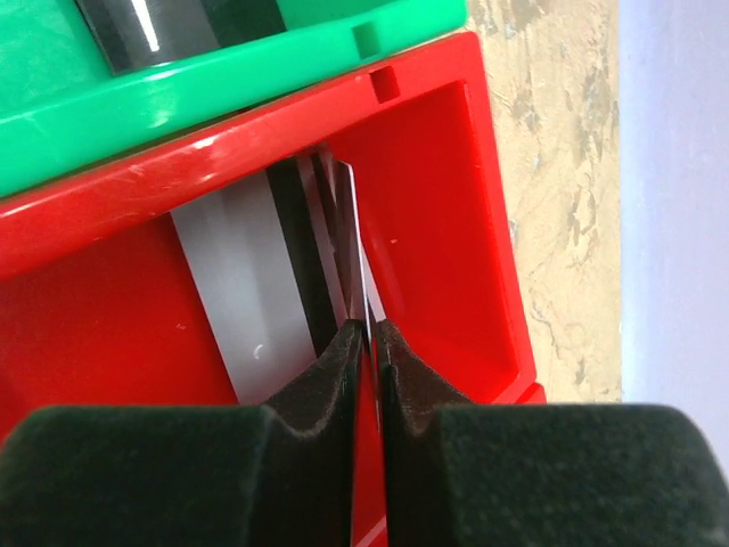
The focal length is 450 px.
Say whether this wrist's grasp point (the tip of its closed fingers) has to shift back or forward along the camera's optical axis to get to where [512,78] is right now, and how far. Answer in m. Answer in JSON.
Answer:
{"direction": "forward", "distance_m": 0.096}

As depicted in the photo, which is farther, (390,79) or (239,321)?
(239,321)

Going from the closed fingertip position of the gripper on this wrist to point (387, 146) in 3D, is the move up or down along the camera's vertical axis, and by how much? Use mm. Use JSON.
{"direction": "up", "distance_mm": 59}

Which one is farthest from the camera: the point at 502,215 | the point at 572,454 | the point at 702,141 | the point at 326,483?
the point at 702,141

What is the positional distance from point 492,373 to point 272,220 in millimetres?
95

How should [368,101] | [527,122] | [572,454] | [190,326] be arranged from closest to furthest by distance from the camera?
[572,454] → [368,101] → [190,326] → [527,122]

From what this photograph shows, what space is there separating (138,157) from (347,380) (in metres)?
0.058

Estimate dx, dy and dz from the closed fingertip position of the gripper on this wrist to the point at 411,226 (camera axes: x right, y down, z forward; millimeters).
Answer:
(15, -35, 9)

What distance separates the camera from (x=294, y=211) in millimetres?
166

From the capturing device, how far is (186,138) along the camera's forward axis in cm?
7.7

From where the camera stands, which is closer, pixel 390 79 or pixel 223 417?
pixel 223 417

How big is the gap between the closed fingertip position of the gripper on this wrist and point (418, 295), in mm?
34

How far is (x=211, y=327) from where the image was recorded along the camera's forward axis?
6.17 inches

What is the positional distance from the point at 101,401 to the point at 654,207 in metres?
0.400

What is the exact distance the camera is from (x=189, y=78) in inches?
2.95

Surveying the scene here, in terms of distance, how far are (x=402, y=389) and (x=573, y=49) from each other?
0.280m

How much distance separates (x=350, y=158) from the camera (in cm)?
16.4

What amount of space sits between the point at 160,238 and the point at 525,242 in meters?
0.215

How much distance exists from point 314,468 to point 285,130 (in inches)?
2.46

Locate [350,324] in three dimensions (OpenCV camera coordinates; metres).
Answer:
(-0.007, 0.014, 0.137)

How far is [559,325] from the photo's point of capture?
1.072ft

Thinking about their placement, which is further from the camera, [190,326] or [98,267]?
[190,326]

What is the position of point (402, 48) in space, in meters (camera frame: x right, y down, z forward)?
(0.007, -0.053, 0.103)

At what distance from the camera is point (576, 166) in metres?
0.303

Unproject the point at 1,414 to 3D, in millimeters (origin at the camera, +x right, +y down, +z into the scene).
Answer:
(-108, 39, 129)

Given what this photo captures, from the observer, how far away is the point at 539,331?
0.310 m

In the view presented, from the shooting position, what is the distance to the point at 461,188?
0.133 m
